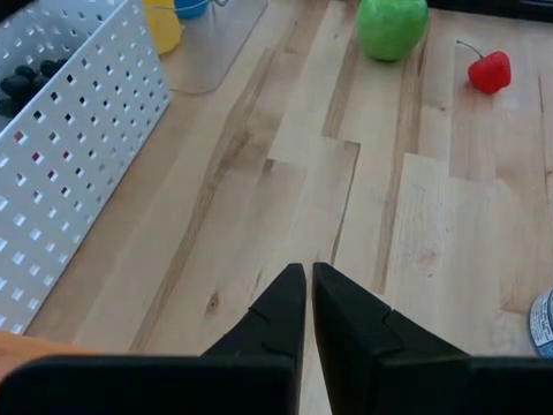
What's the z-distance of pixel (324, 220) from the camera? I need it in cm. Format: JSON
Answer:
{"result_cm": 33.2}
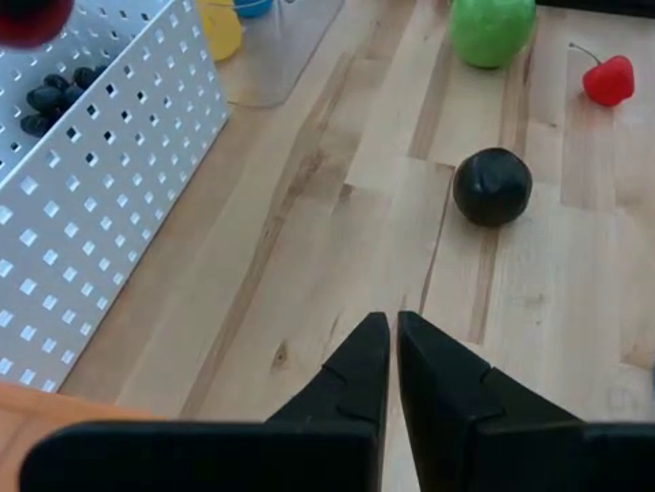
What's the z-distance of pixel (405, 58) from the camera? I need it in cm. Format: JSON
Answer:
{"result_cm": 46.1}
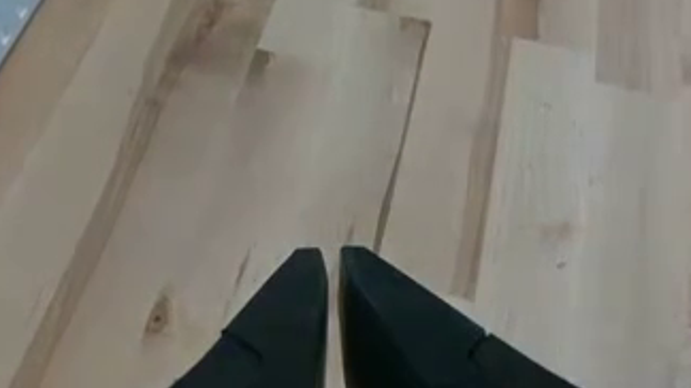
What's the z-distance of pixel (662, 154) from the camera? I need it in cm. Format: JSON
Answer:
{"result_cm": 34.8}
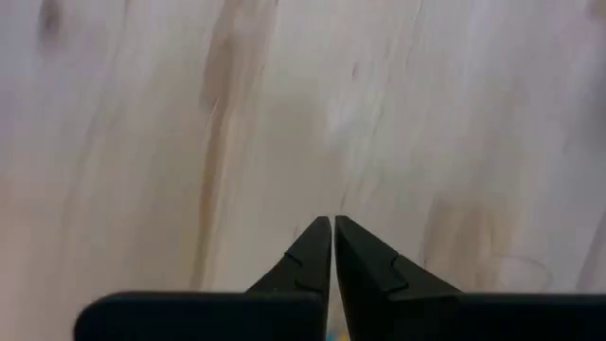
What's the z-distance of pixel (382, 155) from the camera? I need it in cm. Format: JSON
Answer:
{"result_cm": 13.5}
